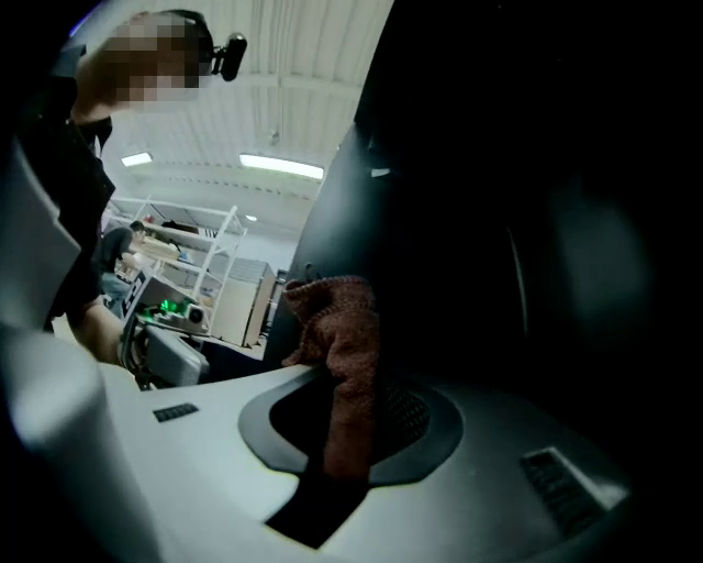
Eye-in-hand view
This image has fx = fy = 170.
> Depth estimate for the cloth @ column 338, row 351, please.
The camera is 0.082 m from the cloth @ column 338, row 351.
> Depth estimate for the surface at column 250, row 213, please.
The camera is 2.674 m from the surface at column 250, row 213.
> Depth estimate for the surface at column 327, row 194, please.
The camera is 0.172 m from the surface at column 327, row 194.
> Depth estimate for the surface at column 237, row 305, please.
The camera is 2.796 m from the surface at column 237, row 305.
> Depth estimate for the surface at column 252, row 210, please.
The camera is 2.671 m from the surface at column 252, row 210.
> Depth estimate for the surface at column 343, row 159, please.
The camera is 0.192 m from the surface at column 343, row 159.
